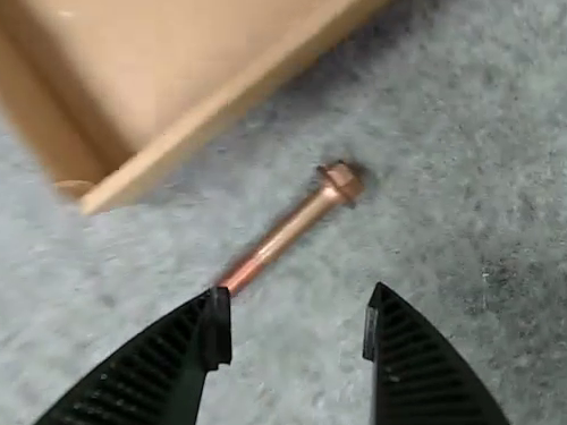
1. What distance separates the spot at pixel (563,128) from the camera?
19.2 cm
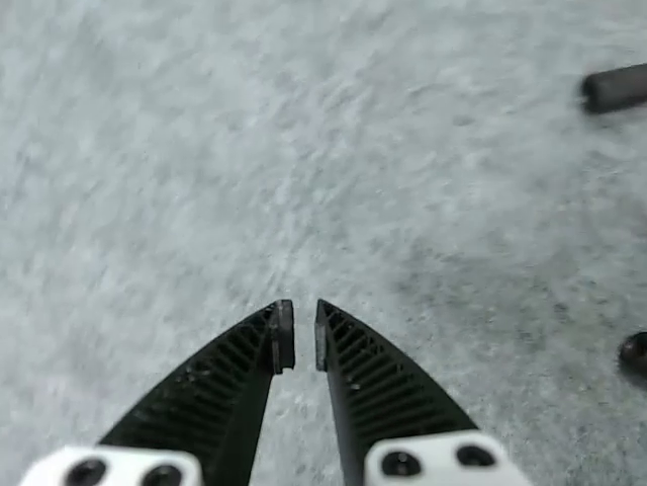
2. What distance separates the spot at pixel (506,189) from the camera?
21.5 cm
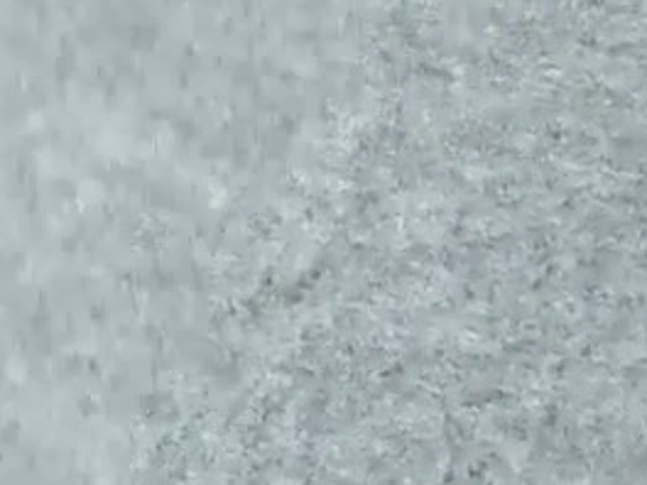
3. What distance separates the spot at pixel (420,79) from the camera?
38.8 cm
